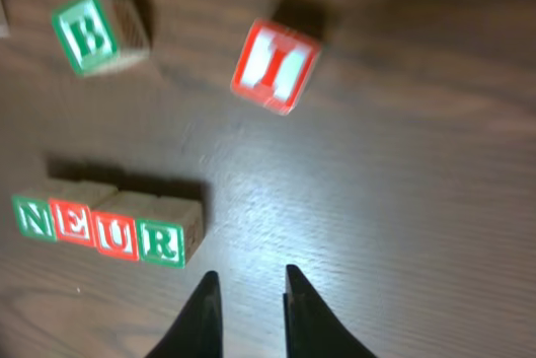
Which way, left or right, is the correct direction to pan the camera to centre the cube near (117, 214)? left
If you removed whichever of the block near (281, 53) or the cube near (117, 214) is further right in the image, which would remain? the cube
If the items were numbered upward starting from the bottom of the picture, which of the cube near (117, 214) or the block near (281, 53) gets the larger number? the block
